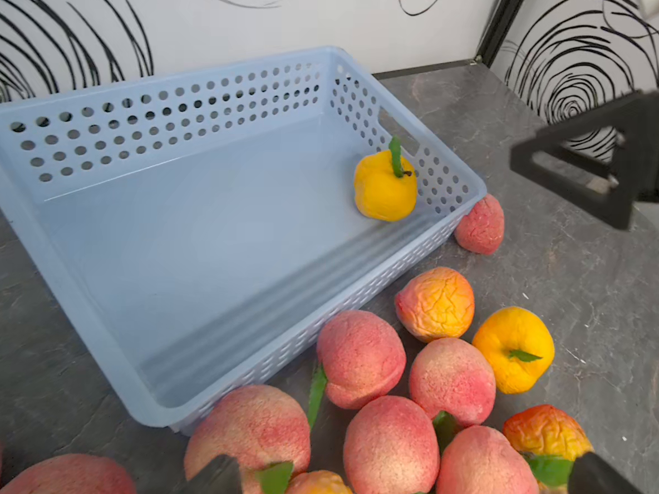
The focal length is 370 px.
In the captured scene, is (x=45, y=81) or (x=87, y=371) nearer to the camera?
(x=87, y=371)

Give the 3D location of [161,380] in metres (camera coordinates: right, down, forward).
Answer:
(-0.119, 0.093, 0.302)

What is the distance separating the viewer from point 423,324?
0.313 meters

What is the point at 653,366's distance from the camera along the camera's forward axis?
1.225 ft

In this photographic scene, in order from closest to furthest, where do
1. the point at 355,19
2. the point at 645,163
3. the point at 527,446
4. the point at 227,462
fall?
the point at 227,462
the point at 645,163
the point at 527,446
the point at 355,19

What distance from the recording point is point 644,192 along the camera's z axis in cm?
17.0

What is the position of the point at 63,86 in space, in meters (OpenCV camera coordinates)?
(-0.261, -0.151, 0.444)

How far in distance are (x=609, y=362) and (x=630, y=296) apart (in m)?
0.122

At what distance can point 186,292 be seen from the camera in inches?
13.50

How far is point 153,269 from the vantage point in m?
0.350

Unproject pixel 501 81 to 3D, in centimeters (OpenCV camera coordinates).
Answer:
(33.7, -30.2, 68.5)

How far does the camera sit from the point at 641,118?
16.2 centimetres

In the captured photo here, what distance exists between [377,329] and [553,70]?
0.656 metres

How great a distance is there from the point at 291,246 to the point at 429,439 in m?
0.214

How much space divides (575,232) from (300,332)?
435mm

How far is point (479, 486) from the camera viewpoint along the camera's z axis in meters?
0.220

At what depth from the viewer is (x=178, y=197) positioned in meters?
0.395

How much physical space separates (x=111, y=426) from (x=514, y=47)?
32.63 inches

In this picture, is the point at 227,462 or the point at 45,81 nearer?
the point at 227,462

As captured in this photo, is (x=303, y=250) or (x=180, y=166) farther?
(x=180, y=166)

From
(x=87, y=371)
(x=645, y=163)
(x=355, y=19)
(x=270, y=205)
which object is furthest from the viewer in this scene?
(x=355, y=19)

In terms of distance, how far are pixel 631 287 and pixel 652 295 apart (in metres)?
0.035

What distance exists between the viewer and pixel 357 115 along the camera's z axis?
18.48 inches
